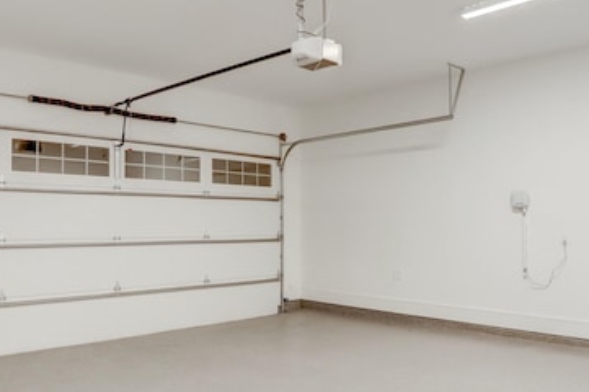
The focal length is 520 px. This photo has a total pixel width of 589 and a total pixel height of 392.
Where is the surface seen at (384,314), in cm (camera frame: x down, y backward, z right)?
(153, -669, 114)

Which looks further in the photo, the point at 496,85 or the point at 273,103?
the point at 273,103

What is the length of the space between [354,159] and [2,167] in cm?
428

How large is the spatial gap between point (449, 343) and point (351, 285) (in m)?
1.95

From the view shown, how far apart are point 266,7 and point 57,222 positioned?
294 cm

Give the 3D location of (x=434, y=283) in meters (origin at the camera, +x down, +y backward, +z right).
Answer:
(1.05, -6.25, 1.65)

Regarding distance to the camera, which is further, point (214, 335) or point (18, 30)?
point (214, 335)

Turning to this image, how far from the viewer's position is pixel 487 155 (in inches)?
233

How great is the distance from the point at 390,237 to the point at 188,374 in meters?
3.46

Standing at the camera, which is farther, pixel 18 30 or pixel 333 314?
pixel 333 314

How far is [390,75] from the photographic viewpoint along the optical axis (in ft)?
20.4

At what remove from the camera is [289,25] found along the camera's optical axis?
14.9 ft

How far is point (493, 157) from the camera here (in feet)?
19.3

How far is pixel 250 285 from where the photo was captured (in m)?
6.93

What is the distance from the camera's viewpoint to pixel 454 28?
4.76 m

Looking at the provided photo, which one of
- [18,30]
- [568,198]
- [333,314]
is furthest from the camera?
[333,314]

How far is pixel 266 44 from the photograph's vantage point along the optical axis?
5.03m

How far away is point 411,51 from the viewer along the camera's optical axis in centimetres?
534

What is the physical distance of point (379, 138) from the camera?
6.92 metres

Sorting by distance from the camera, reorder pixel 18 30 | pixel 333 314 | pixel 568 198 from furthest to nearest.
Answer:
1. pixel 333 314
2. pixel 568 198
3. pixel 18 30

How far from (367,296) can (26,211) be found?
4.22m

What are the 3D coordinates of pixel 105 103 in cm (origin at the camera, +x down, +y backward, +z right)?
(-99, -567, -206)

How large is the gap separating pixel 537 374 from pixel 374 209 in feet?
10.3
